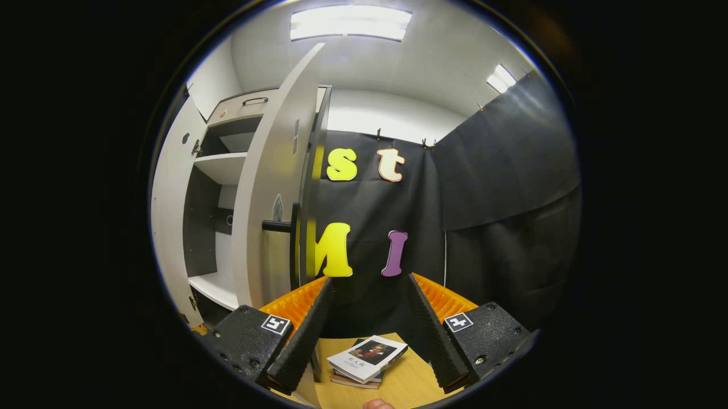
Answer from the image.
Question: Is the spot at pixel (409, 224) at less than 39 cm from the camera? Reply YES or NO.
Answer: NO

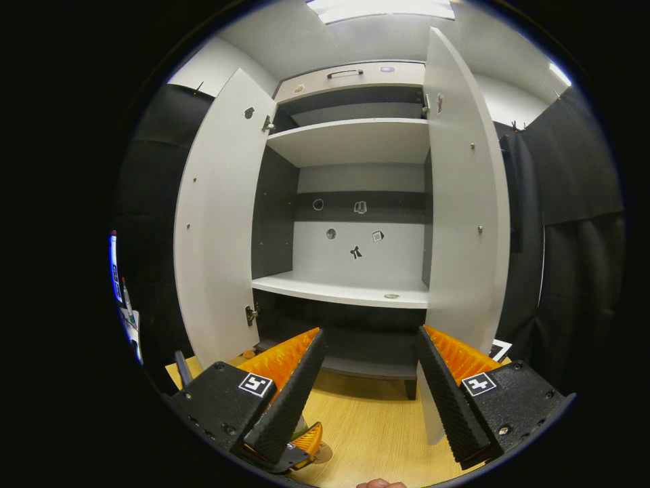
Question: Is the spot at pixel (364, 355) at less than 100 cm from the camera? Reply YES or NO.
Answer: YES

